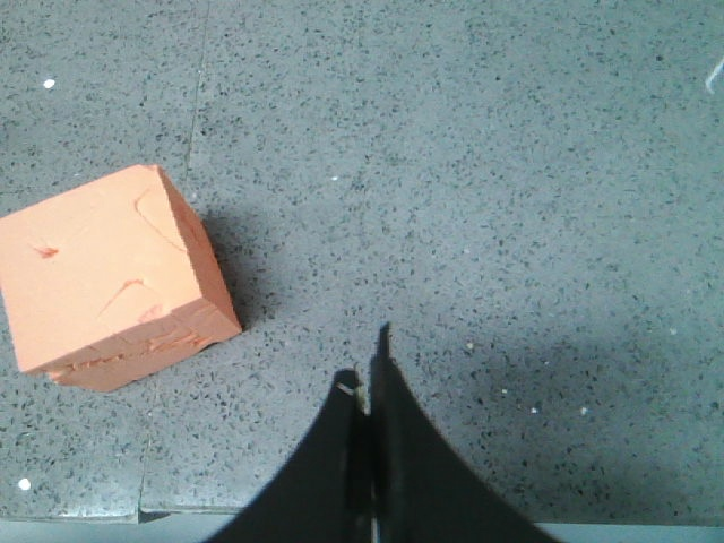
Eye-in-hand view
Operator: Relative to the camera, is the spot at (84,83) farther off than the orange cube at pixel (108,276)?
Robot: yes
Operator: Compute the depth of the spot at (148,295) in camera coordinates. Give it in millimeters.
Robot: 192 millimeters
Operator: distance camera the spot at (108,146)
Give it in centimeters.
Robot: 28.2 centimeters
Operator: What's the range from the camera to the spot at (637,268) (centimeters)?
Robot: 25.1 centimeters
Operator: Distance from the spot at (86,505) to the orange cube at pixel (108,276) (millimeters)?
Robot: 100 millimeters
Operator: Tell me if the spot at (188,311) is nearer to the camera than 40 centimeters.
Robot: yes
